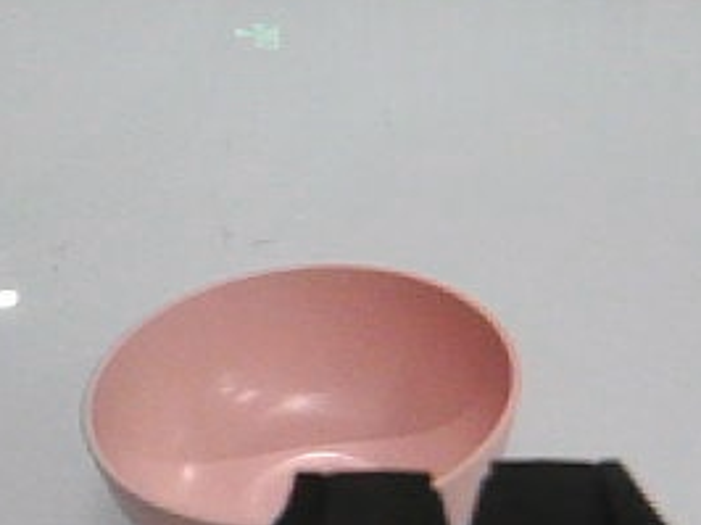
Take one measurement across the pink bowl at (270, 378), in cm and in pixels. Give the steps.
True size ≈ 13.1 cm
Opposite edges: (99, 465), (514, 365)
Size in the image = √((514 - 99)² + (465 - 365)²) = 427 px
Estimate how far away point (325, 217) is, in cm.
61.8
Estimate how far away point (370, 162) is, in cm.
66.8
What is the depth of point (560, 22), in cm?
84.2
